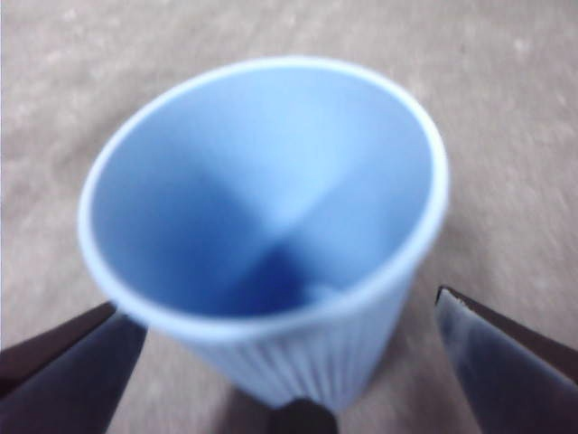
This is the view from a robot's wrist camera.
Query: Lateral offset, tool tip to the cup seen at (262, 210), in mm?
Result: Maybe 12 mm to the left.
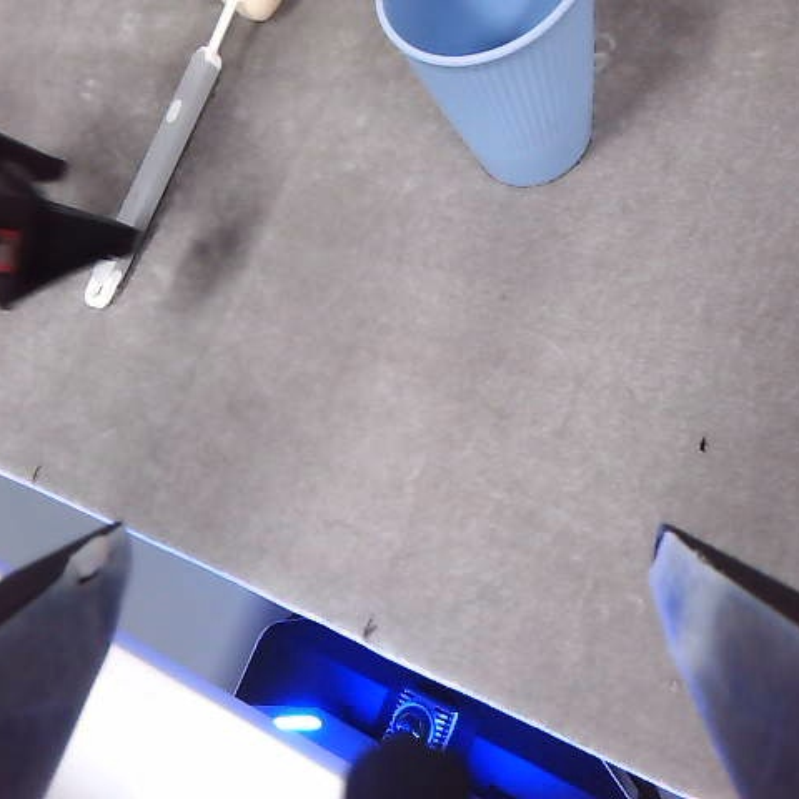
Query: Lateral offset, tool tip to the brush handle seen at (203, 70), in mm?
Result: Maybe 114 mm to the left.
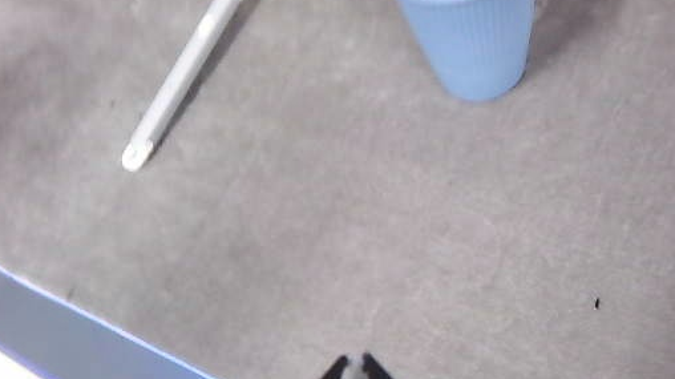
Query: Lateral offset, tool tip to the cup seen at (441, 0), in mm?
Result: Maybe 41 mm to the right.
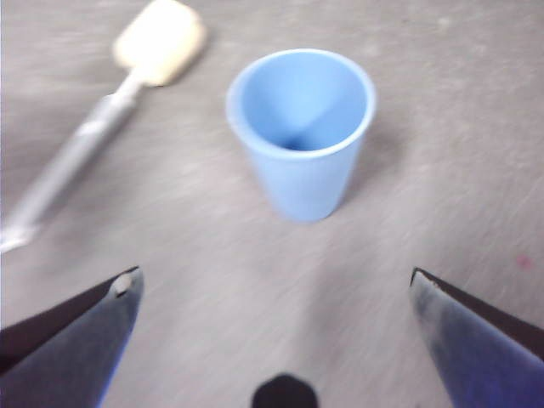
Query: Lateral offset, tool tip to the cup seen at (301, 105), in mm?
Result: Maybe 16 mm to the right.
